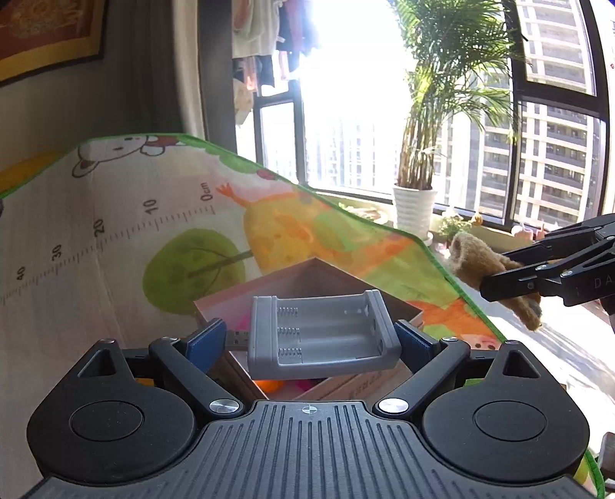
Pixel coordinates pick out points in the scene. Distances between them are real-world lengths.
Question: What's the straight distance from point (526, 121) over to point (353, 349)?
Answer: They're about 203.4 cm apart.

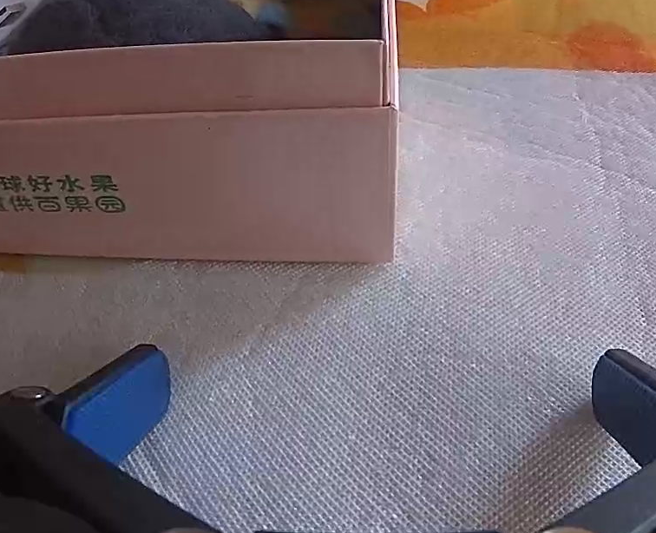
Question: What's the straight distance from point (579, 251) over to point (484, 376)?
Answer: They're about 5.5 cm apart.

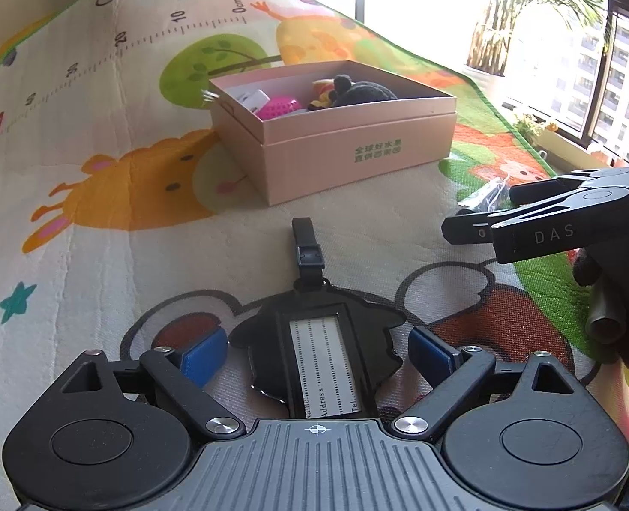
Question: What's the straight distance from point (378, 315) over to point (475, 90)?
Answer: They're about 50.0 cm apart.

